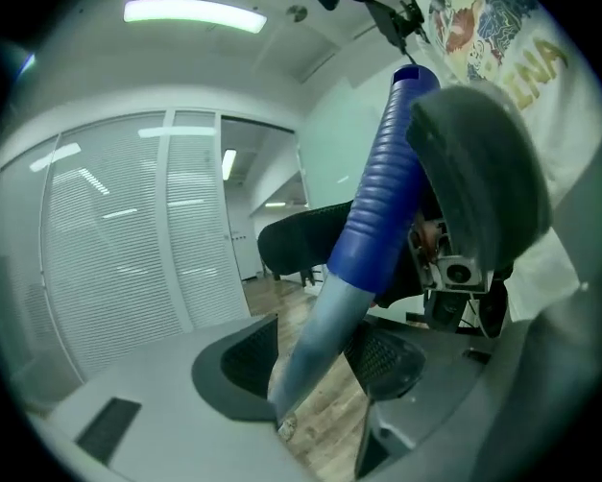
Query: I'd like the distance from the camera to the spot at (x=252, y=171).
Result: About 4.221 meters
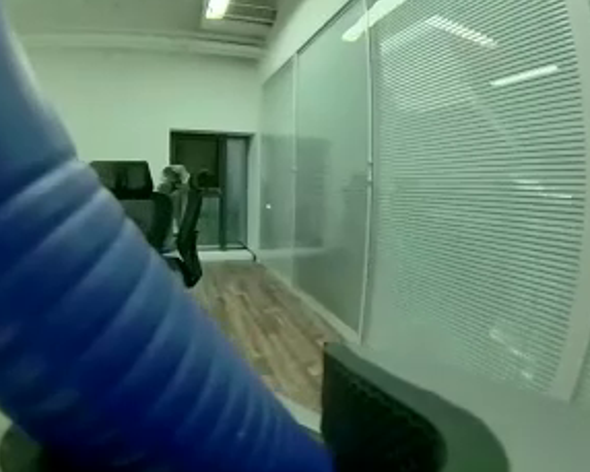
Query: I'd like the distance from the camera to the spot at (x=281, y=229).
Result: About 3.821 meters
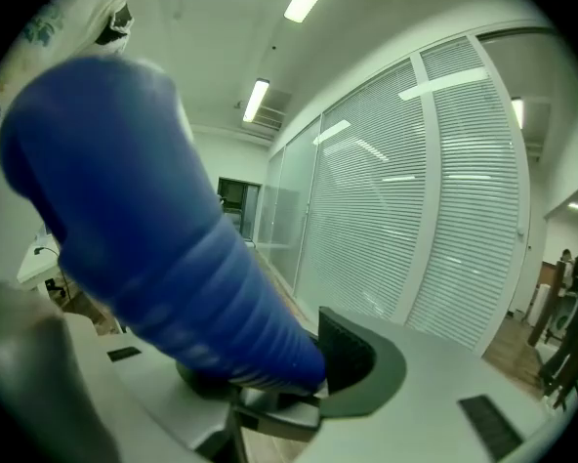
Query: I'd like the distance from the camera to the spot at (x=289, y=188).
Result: About 2.576 meters
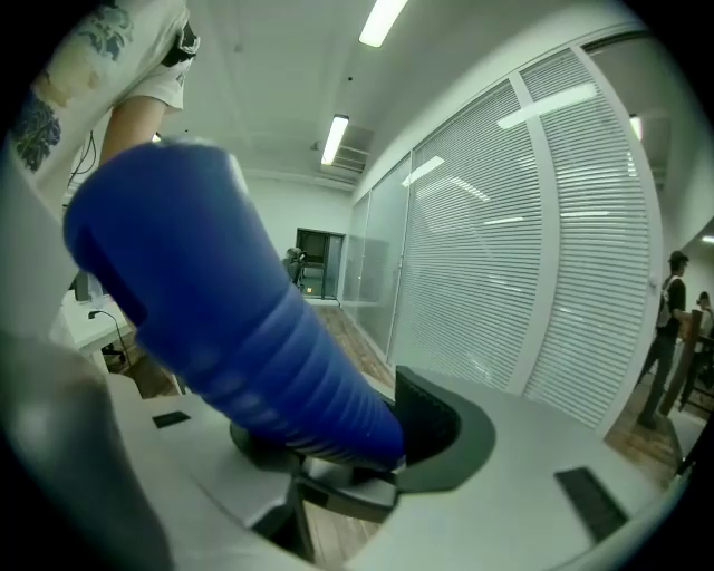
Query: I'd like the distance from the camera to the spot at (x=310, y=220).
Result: About 4.180 meters
